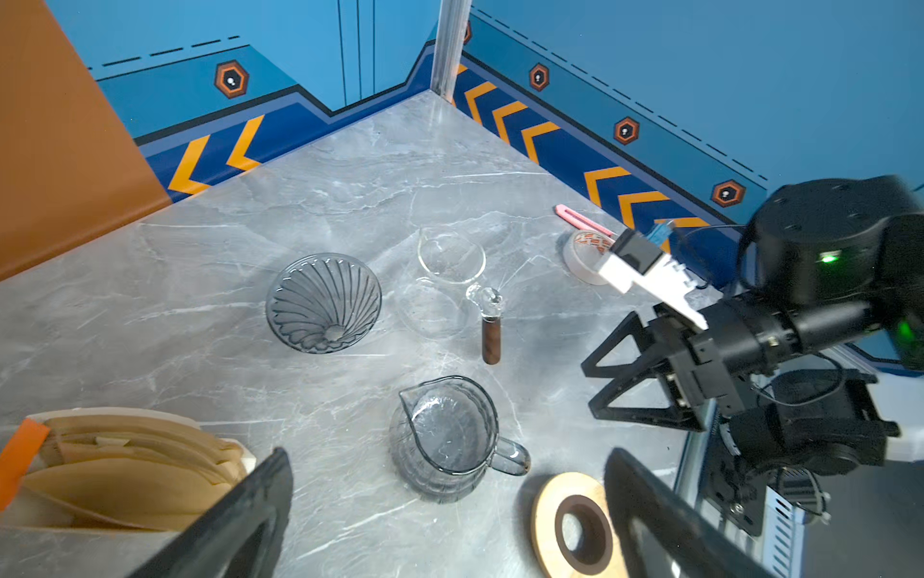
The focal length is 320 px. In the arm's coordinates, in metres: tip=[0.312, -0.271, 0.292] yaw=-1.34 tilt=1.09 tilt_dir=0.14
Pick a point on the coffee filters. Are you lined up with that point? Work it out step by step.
Coffee filters: at (125, 465)
Spot straight below the gripper: (392, 513)
Offset right in the picture ≈ -0.189 m
Offset up in the picture ≈ 0.021 m
Picture right, in the arm's axes = (cos(yaw), sin(yaw)) = (cos(-1.34), sin(-1.34)) = (0.229, -0.973)
Picture up, in the arm's axes = (-sin(yaw), cos(yaw)) = (0.973, 0.229)
Move = offset right × picture right + offset up × picture up = -0.189 × (0.229, -0.973) + 0.021 × (0.973, 0.229) = (-0.023, 0.189) m
Target = tip + move = (0.312, -0.271) + (-0.023, 0.189) = (0.289, -0.082) m
Length of the move = √((-0.023)² + 0.189²) = 0.190 m
Lined up (within 0.02 m)? 0.190 ≥ 0.02, so no
